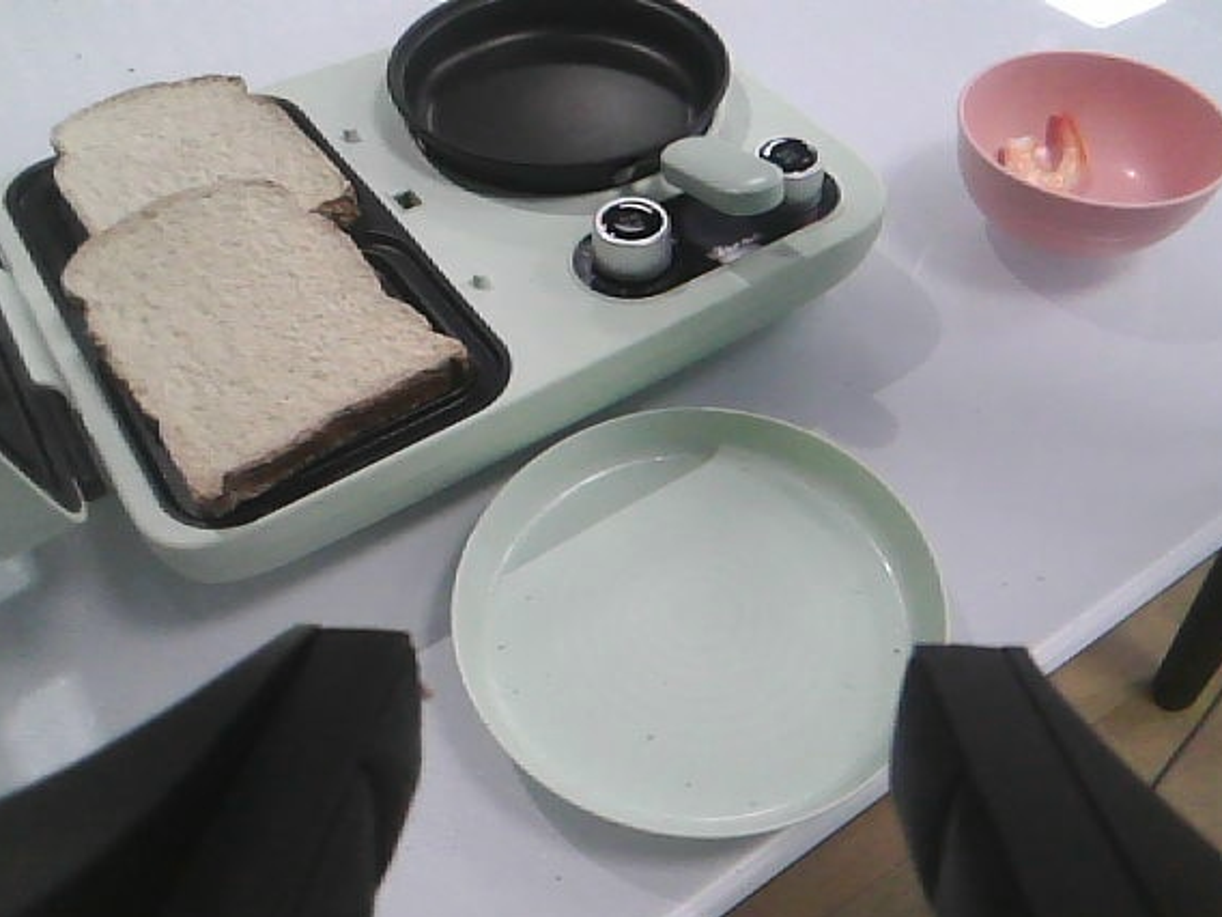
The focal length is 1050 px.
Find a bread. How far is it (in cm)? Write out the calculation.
Location: (239, 313)
Edge pixels: (128, 391), (366, 261)
Size in pixels = √((366 - 128)² + (391 - 261)²) = 271 px
Real size ≈ 9.9 cm
Distance from the camera = focal length × real size / size in pixels = 1050 × 9.9 / 271 = 38.4 cm
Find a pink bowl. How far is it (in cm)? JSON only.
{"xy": [1156, 140], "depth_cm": 55.5}
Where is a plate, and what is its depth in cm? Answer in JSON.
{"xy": [698, 593], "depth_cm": 41.2}
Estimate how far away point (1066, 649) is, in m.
0.41
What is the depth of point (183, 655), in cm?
40.0
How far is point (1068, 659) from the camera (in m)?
0.41
